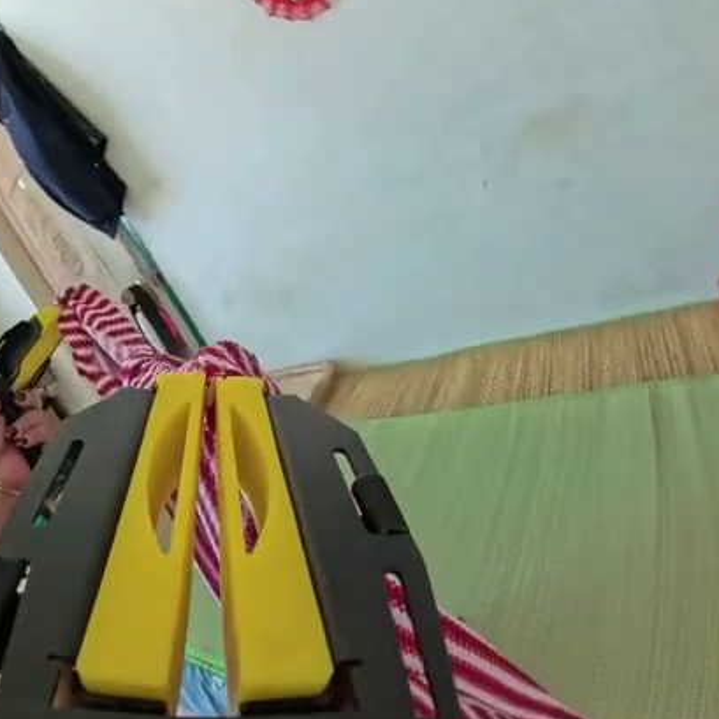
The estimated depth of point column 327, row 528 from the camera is 80mm.
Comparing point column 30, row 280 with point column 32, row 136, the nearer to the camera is point column 32, row 136.
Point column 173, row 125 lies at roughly 1005mm from the camera.
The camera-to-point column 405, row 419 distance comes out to 940mm.
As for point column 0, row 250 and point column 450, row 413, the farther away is point column 0, row 250.
